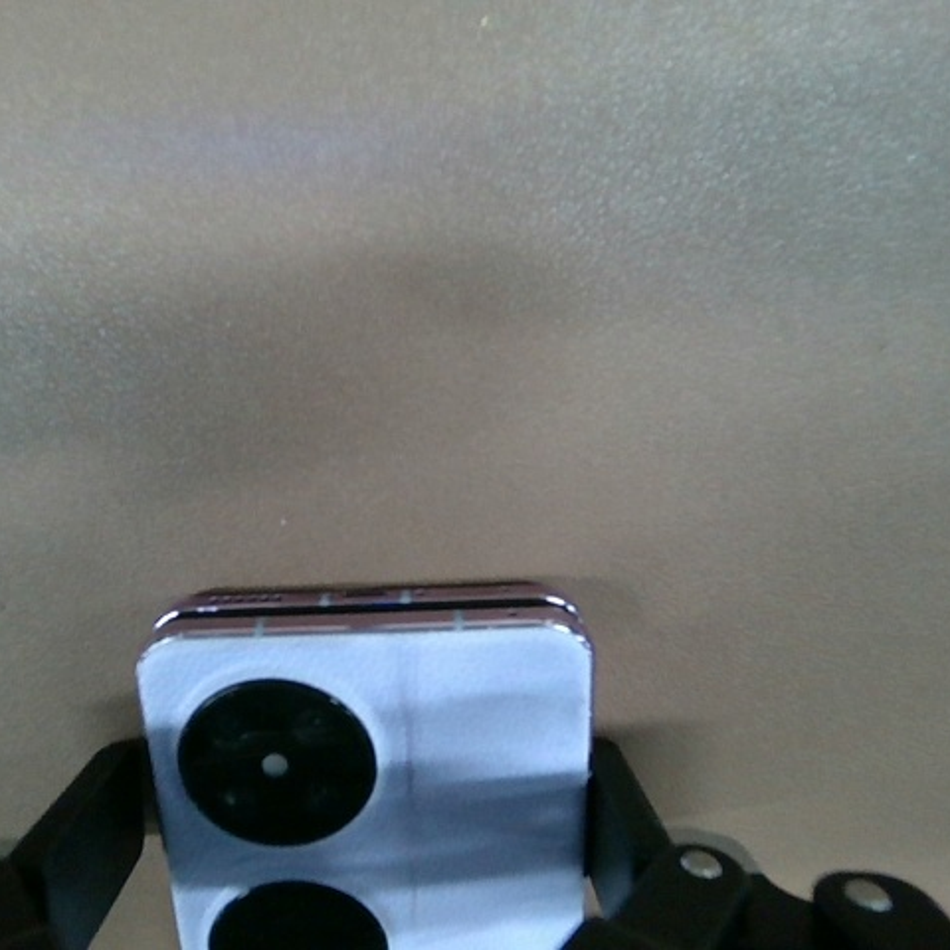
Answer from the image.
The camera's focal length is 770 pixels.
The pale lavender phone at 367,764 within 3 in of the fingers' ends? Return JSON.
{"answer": true}
